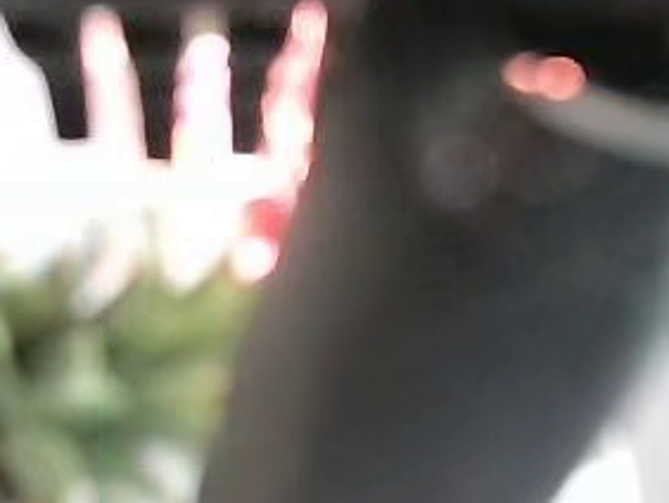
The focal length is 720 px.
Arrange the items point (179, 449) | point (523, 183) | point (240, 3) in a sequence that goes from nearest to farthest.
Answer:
point (523, 183), point (240, 3), point (179, 449)

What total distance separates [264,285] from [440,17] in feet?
0.097

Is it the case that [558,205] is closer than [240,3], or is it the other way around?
[558,205]

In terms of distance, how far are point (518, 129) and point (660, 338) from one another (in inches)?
0.75

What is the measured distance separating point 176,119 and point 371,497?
0.090 metres

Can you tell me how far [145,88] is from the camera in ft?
0.401

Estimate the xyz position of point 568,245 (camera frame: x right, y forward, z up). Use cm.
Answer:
(1.6, 5.4, 0.0)

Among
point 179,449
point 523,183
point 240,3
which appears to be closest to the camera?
point 523,183

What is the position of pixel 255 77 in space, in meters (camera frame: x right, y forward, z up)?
(-0.014, 0.124, 0.030)

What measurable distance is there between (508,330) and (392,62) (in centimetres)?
2.2

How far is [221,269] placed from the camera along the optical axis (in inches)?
6.11

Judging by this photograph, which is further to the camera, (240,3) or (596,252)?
(240,3)

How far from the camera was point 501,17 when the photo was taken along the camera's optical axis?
5.5cm

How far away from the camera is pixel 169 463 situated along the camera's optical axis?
0.151 m

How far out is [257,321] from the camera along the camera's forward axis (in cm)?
7.1

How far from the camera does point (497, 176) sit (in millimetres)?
53

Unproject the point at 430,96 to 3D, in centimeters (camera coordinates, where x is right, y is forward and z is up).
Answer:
(0.7, 5.5, 1.2)

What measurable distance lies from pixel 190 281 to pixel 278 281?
0.089 metres

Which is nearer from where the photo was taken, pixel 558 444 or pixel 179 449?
pixel 558 444

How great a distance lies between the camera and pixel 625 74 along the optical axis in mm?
56

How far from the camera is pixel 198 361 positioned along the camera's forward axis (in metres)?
0.151

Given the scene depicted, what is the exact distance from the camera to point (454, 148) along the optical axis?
0.177ft
